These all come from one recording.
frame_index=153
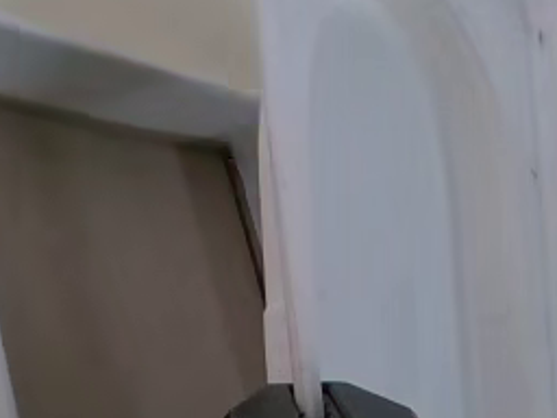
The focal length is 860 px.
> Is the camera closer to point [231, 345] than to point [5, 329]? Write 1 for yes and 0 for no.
0
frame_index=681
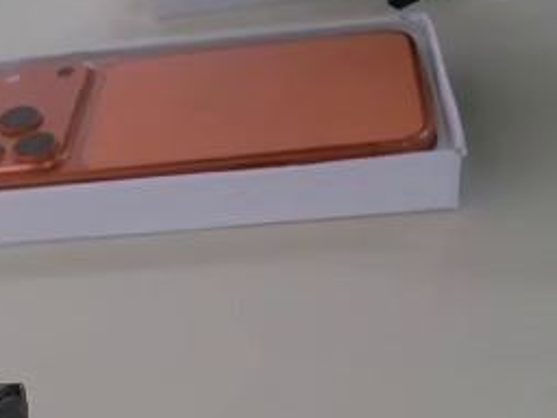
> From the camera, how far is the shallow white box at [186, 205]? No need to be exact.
Approx. 272 mm.
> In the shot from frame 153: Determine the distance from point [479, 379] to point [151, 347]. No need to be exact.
Approx. 67 mm.
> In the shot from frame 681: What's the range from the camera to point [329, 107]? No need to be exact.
Approx. 286 mm.
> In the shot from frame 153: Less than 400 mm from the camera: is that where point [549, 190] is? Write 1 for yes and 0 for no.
1
